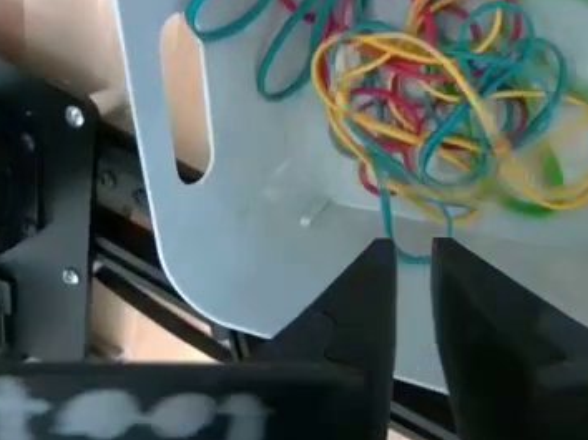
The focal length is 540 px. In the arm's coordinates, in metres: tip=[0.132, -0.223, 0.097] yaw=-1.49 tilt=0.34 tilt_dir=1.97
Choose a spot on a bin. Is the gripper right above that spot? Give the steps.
Bin: at (215, 248)
Where the gripper would land: (482, 113)
Offset right in the image ≈ -0.086 m
Offset up in the image ≈ -0.046 m
Image right, in the arm's axes = (cos(yaw), sin(yaw)) = (cos(-1.49), sin(-1.49)) = (0.081, -0.997)
Image up, in the arm's axes = (-sin(yaw), cos(yaw)) = (0.997, 0.081)
Move = offset right × image right + offset up × image up = -0.086 × (0.081, -0.997) + (-0.046) × (0.997, 0.081) = (-0.053, 0.082) m
New position = tip + move = (0.132, -0.223) + (-0.053, 0.082) = (0.079, -0.141) m
Distance to move = √((-0.053)² + 0.082²) = 0.098 m
Lined up (within 0.02 m)? 0.098 ≥ 0.02, so no
